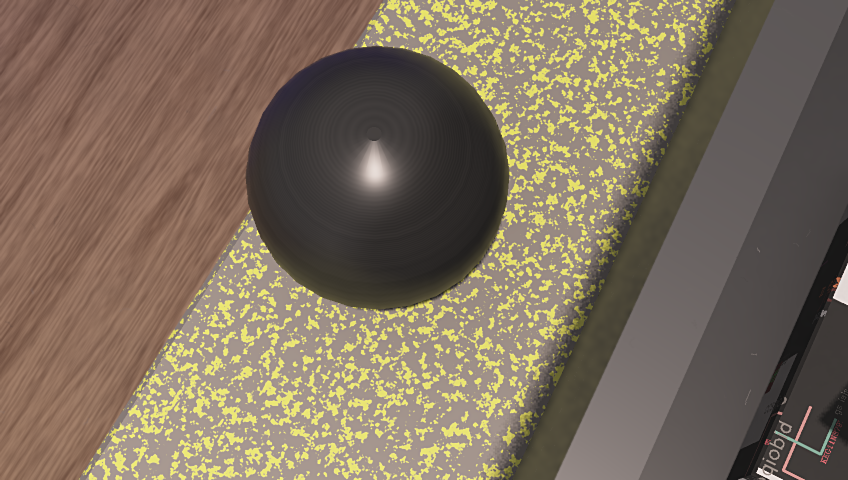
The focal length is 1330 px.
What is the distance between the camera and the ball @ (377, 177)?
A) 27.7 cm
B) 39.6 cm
A
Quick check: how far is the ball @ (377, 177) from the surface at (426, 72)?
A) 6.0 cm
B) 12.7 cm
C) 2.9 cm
C
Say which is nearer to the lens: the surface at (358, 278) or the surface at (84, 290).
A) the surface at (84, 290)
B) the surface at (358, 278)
B
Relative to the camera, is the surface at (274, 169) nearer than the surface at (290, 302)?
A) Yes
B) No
A
